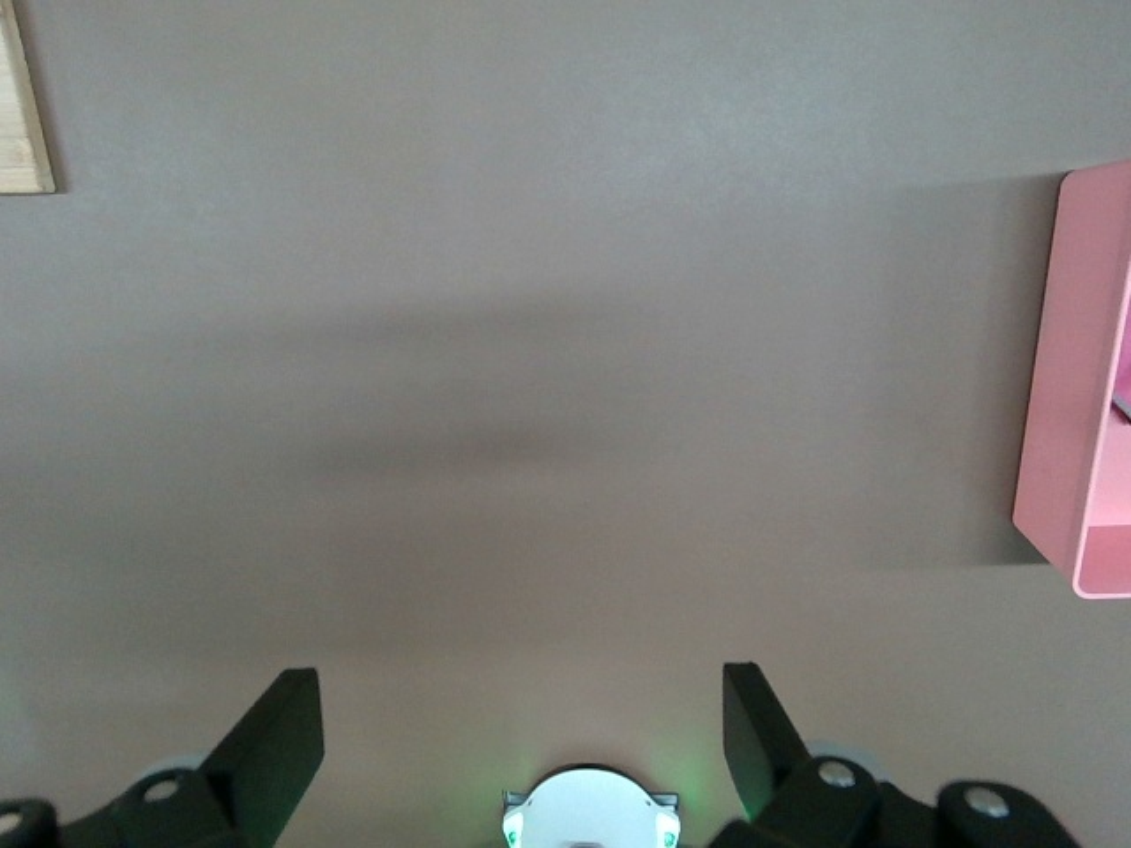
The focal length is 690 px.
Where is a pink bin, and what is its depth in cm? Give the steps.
Pixel: (1073, 484)
Opposite edges: (1072, 174), (1072, 580)
Apparent span = 580 - 174 = 406 px
True span: about 30.4 cm
Distance from the camera = focal length * true span / apparent span = 690 * 30.4 / 406 = 51.7 cm
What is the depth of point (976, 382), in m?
0.567
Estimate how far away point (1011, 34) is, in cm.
49.0
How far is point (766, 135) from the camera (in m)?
0.521
